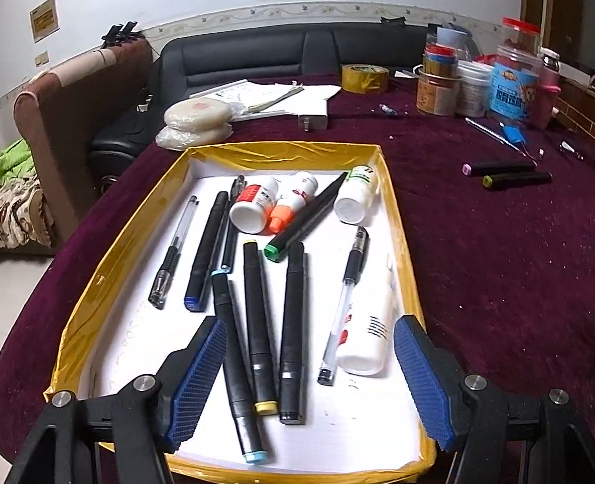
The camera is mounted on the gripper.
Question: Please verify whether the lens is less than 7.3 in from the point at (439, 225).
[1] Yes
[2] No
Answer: 2

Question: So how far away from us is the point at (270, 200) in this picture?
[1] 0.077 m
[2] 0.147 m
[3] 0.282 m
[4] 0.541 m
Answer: 3

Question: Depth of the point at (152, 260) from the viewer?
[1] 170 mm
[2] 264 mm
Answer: 2

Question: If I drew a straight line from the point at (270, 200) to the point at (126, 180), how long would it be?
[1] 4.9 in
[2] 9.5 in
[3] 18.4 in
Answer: 2

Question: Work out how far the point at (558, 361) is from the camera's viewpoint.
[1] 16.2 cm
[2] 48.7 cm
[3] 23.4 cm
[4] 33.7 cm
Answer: 1

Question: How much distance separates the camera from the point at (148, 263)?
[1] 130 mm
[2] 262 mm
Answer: 2

